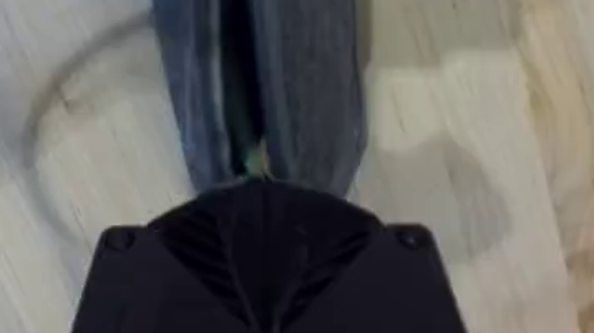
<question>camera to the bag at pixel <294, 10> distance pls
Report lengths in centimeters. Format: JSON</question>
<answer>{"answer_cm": 19.5}</answer>
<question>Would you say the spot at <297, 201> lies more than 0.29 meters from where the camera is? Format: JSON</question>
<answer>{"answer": false}</answer>
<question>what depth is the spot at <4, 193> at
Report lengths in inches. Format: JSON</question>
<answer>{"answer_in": 11.6}</answer>
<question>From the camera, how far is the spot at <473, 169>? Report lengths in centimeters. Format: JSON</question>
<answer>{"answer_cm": 30.8}</answer>
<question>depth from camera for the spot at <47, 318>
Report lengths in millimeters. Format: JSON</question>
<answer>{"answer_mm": 318}</answer>
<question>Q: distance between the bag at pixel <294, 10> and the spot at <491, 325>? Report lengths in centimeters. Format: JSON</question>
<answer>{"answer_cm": 22.3}</answer>
